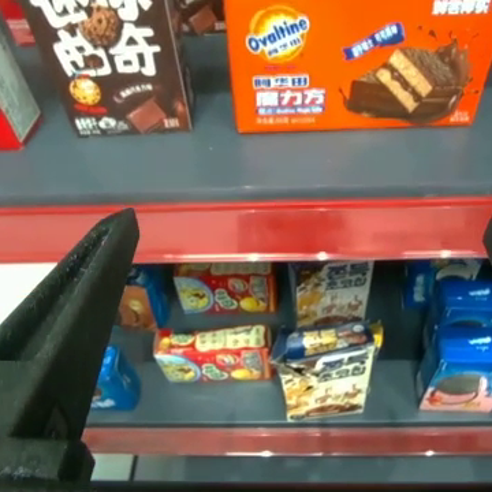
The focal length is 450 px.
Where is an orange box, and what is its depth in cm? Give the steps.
Pixel: (347, 63)
Edge pixels: (230, 66), (488, 66)
Apparent size = 488 - 230 = 258 px
True size ≈ 17.0 cm
Distance from the camera = focal length · true size / apparent size = 450 · 17.0 / 258 = 29.7 cm
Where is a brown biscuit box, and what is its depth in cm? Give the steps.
Pixel: (107, 40)
Edge pixels: (48, 68), (182, 62)
Apparent size = √((182 - 48)² + (68 - 62)²) = 134 px
True size ≈ 8.9 cm
Distance from the camera = focal length · true size / apparent size = 450 · 8.9 / 134 = 29.9 cm
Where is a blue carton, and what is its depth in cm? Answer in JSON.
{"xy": [116, 394], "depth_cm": 58.7}
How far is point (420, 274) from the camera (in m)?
0.648
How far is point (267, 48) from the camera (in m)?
0.284
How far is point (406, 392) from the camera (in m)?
0.620
